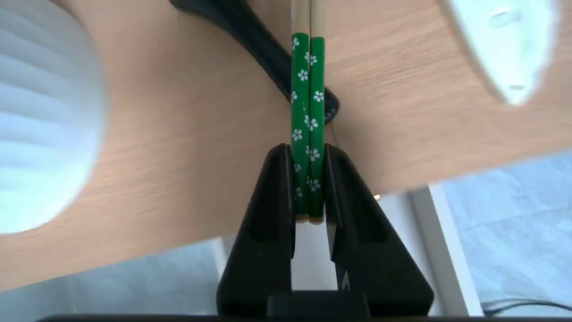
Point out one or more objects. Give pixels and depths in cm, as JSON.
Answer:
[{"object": "white spoon", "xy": [500, 37], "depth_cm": 16.6}]

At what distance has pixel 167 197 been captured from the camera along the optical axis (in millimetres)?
204

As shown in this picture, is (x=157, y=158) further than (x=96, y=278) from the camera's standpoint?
No

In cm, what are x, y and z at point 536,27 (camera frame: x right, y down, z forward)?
(14.4, -7.7, 16.6)

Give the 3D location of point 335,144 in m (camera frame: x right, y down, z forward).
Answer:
(0.031, -0.010, 0.180)

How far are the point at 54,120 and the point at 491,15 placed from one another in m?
0.261

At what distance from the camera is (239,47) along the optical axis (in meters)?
0.201

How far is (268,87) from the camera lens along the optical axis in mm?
198

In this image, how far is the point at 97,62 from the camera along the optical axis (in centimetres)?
20.5

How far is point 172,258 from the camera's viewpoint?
1027mm

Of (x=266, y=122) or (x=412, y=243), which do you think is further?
(x=412, y=243)

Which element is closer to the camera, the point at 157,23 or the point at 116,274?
the point at 157,23

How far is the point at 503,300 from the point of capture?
2.803ft

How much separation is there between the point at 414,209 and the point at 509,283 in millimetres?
590

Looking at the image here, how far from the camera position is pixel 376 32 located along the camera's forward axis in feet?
0.616

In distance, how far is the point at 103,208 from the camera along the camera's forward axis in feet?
0.693

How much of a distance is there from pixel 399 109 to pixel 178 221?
161 millimetres

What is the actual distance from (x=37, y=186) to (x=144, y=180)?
0.059 meters
